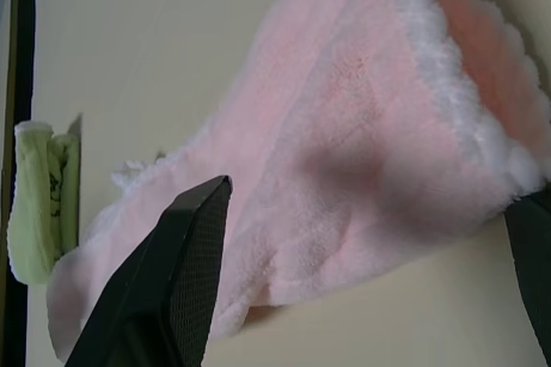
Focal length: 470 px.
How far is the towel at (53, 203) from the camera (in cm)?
47.7
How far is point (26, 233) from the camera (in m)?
0.47
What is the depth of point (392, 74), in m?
0.14
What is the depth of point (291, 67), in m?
0.18
